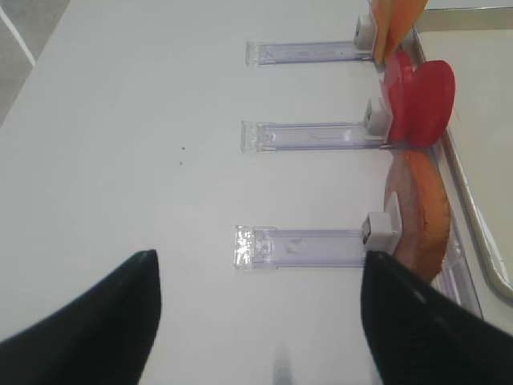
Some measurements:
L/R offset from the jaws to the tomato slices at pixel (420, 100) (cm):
14 right
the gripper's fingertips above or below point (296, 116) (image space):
below
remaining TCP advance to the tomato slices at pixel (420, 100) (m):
0.24
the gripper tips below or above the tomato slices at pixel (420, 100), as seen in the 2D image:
below
